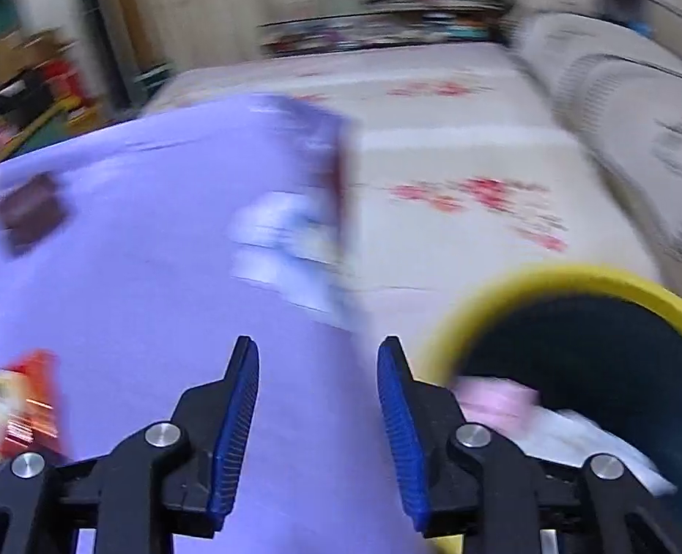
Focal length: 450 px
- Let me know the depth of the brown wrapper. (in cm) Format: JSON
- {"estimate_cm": 31.3}
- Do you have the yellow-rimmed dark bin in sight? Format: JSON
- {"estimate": true}
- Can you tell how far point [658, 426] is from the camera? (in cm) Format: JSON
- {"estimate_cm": 26.9}
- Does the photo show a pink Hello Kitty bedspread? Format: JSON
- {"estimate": false}
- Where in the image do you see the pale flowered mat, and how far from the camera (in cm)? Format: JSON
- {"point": [452, 141], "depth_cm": 134.9}
